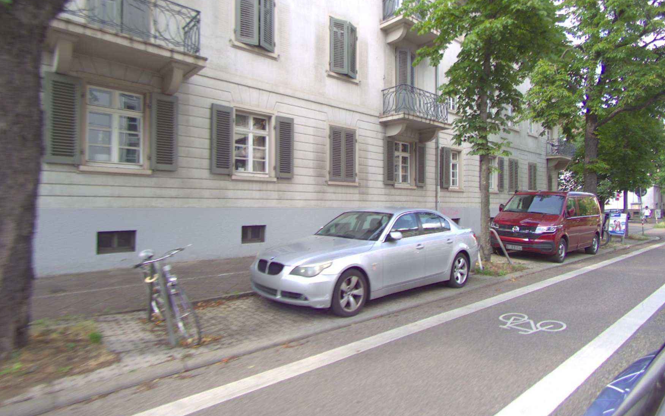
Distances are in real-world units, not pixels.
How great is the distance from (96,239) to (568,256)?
1178 cm

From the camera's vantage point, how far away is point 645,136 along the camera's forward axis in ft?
63.0

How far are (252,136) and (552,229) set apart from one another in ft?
27.8

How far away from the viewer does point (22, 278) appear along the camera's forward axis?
6.70 m

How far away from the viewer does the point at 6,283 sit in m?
6.41

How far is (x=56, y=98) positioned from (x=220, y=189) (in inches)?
148

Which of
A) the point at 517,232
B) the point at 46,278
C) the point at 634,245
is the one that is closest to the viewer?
the point at 46,278

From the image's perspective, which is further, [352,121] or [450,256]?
[352,121]

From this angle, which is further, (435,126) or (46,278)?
(435,126)

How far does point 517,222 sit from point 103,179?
10531 mm

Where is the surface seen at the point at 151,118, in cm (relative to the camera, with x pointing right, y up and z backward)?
(-402, 191, -815)

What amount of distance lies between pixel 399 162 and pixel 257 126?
242 inches

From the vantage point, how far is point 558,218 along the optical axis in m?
10.5

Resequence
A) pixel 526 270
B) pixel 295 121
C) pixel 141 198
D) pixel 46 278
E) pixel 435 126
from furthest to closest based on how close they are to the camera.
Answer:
pixel 435 126 > pixel 295 121 > pixel 526 270 > pixel 141 198 > pixel 46 278

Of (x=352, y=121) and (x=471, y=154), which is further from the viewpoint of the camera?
(x=352, y=121)

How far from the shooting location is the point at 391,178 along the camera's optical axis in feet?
45.2

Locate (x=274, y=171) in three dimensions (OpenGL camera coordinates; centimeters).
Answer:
(-164, 99, -1043)

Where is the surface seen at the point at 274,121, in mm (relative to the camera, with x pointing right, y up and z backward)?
(-1615, 2315, -10396)

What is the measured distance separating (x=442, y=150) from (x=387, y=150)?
145 inches

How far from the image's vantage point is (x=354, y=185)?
1245 centimetres

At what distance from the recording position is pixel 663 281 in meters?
8.06

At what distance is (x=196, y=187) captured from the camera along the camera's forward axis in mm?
8944

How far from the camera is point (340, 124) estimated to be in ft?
39.7
